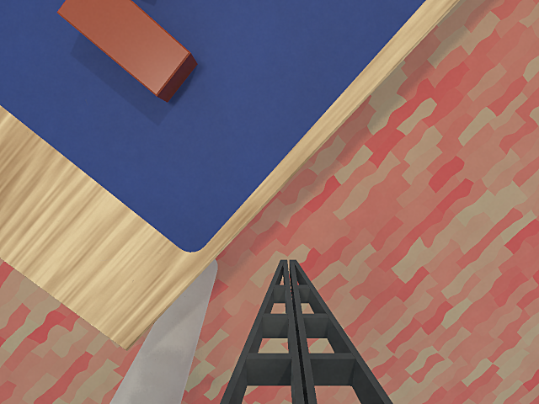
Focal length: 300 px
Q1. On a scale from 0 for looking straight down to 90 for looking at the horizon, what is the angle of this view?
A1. 10°.

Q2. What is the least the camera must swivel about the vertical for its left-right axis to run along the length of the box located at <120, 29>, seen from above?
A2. 40°.

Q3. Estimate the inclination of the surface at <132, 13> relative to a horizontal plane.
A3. 0°.

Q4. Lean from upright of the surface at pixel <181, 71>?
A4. 1°.

